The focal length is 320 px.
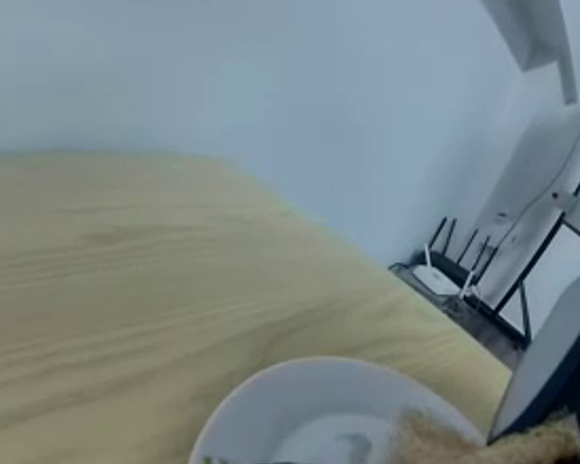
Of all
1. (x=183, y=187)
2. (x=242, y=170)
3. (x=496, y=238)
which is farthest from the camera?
(x=496, y=238)

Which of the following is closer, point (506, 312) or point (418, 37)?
point (418, 37)

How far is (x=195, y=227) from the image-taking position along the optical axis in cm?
27.0

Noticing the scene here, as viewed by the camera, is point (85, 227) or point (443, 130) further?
point (443, 130)

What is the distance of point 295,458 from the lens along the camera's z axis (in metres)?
0.118

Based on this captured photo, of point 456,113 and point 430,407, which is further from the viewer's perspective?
point 456,113

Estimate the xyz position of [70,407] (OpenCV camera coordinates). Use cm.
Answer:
(-8.9, 6.8, 9.8)

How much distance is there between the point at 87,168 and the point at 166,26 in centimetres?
22.7

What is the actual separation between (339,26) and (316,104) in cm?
15.3

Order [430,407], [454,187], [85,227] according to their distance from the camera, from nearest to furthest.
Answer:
[430,407] < [85,227] < [454,187]

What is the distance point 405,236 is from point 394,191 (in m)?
0.262

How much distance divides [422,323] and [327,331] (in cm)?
9.7

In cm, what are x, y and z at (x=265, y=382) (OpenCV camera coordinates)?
(-1.0, 6.5, 12.8)

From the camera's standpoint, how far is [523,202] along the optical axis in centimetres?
164.2

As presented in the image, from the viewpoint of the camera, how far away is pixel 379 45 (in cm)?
64.9

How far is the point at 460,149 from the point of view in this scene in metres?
1.106

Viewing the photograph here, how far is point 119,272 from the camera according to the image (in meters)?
0.185

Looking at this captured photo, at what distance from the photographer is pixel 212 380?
0.447 feet

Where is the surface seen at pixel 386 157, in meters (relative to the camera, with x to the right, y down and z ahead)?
(0.255, -0.201, 0.854)

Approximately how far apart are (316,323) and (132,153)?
14.46 inches

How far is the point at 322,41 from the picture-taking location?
563mm

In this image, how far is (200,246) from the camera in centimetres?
24.3
